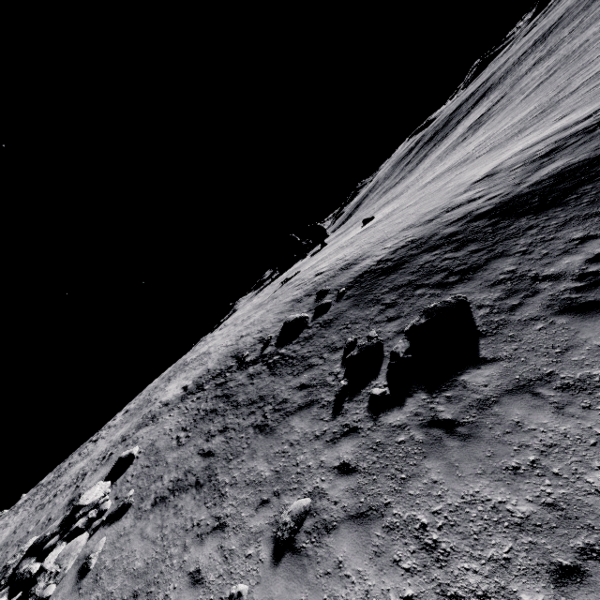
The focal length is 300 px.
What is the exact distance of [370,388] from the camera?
29.0 feet

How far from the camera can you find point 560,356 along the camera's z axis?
6160mm

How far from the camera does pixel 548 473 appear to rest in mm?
4727

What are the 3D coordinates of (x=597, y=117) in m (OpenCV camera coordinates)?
(13.63, -8.35, 13.73)

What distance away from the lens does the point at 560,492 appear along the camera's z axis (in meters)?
4.46

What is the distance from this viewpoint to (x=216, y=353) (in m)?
22.6

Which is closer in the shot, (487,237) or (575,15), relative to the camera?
(487,237)

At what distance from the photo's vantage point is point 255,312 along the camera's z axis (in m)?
28.0

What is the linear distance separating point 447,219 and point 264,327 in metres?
12.4

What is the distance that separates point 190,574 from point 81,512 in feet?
24.3

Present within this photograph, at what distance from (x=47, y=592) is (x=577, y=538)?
1354 centimetres

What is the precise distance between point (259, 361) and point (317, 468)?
8.48 m

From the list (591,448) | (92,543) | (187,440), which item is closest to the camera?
(591,448)

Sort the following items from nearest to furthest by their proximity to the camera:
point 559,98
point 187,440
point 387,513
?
point 387,513, point 187,440, point 559,98

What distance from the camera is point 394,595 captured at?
462 cm

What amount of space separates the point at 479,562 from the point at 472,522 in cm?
52

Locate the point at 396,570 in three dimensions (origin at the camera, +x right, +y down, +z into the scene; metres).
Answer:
(1.57, 4.41, 4.89)

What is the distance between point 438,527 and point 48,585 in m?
12.0

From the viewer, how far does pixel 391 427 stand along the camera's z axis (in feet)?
23.8

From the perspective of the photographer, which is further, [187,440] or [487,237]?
[187,440]

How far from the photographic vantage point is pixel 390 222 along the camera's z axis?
77.2 ft

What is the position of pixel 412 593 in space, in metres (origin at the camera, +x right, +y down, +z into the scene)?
(1.69, 4.43, 4.52)

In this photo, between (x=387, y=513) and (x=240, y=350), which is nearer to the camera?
(x=387, y=513)
